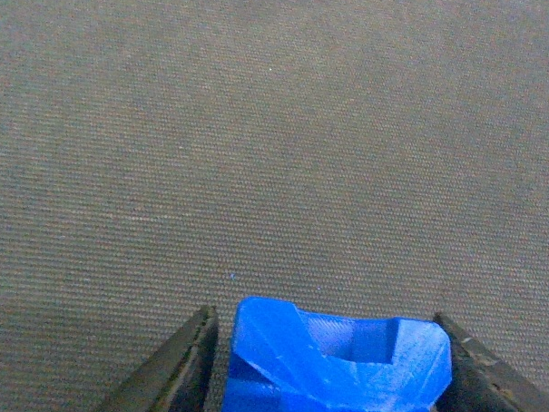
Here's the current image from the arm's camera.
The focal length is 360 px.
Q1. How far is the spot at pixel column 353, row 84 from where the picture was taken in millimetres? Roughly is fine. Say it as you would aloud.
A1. two hundred fourteen millimetres

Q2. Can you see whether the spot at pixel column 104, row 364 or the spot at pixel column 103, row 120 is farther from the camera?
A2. the spot at pixel column 103, row 120

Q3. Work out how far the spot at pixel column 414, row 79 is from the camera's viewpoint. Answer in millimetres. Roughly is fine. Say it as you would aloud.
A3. two hundred twenty-one millimetres

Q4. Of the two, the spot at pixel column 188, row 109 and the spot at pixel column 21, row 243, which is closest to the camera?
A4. the spot at pixel column 21, row 243

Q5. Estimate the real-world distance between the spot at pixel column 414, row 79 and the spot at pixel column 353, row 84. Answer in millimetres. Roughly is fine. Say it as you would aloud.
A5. forty millimetres

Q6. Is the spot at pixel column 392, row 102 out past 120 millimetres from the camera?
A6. yep

